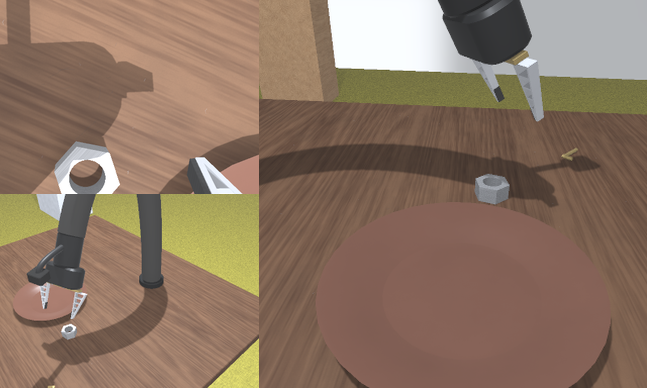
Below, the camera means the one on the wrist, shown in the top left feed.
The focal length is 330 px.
How far does the nut near (86, 153) sit to either side of the jaws (cm)? Answer: right: 0.3 cm
What advance is still needed to bring the fingertips level with the nut near (86, 153) (cm)? Answer: about 7.3 cm
